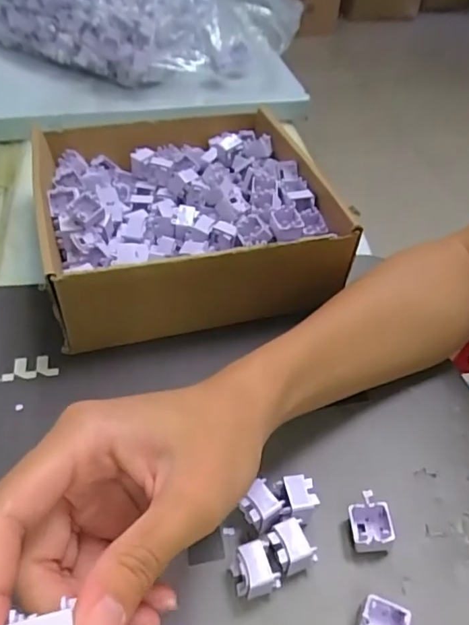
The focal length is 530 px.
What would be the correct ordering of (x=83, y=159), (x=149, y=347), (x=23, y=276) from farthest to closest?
(x=83, y=159) → (x=23, y=276) → (x=149, y=347)

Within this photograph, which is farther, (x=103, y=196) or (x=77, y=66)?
(x=77, y=66)

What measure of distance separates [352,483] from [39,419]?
0.186 metres

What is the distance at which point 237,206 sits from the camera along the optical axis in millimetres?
405

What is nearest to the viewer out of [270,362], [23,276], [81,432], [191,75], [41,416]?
[81,432]

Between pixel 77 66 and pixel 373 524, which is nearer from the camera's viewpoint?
pixel 373 524

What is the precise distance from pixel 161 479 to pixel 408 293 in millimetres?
216

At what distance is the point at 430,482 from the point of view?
30.3 cm

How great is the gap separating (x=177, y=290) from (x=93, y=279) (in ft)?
0.178

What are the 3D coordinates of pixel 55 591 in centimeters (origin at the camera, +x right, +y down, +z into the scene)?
(-5.9, 9.2, 17.3)

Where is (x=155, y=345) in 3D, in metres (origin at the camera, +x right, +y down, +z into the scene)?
(-0.054, 0.023, 0.363)

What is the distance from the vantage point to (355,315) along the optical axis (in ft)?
0.995

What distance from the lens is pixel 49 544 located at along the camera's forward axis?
0.596 feet

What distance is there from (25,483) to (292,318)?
248 mm

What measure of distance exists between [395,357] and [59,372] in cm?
21.1

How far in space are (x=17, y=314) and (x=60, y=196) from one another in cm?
9.6

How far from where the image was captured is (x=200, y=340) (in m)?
0.370

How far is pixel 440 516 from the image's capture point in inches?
11.27

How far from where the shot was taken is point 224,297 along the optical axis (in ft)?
1.162

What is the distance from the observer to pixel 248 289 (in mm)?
356

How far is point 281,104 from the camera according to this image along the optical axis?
0.596 metres

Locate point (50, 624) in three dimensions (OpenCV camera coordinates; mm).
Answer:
(-53, 90, 151)
